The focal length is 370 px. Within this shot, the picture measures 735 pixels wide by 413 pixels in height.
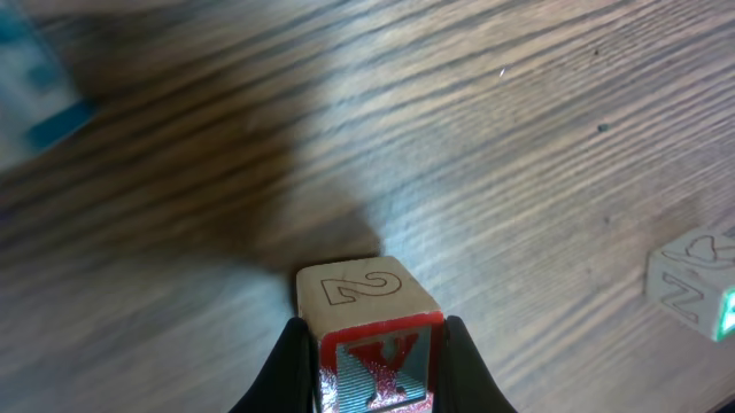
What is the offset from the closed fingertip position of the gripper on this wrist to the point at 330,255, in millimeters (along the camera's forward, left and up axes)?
(14, 10, 20)

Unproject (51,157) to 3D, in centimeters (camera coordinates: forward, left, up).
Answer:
(7.7, 6.6, 1.0)

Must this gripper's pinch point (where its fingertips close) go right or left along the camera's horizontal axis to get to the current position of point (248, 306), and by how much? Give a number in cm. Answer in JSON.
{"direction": "left", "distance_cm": 3.4}

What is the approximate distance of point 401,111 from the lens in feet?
0.322

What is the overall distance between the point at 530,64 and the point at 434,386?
90 mm

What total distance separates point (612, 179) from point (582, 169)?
1.7 cm

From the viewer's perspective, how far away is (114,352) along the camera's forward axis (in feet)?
0.327

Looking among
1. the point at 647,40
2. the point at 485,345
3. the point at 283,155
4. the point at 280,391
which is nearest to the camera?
the point at 280,391

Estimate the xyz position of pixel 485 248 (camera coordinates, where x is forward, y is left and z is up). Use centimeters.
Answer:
(12.9, -4.0, -1.4)

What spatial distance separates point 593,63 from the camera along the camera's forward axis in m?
0.112

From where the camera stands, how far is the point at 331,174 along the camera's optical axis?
0.099 m

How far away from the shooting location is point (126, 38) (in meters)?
0.073

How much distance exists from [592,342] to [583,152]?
10.6 cm

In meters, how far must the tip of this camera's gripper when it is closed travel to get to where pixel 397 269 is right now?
0.021

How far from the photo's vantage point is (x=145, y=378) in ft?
0.348

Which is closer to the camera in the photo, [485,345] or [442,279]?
[442,279]

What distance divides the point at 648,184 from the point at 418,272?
0.100 metres

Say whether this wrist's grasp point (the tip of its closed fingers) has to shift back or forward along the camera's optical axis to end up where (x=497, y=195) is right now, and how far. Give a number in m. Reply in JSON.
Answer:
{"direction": "forward", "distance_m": 0.025}

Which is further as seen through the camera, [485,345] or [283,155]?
[485,345]

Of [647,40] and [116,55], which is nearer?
[116,55]

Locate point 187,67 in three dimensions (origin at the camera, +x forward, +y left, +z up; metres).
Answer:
(0.078, 0.038, 0.030)

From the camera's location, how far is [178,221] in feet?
0.298

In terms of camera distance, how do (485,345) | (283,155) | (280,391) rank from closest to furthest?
(280,391)
(283,155)
(485,345)

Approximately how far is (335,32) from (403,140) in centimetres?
3.2

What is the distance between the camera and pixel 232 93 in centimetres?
8.3

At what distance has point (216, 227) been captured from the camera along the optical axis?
9.5 cm
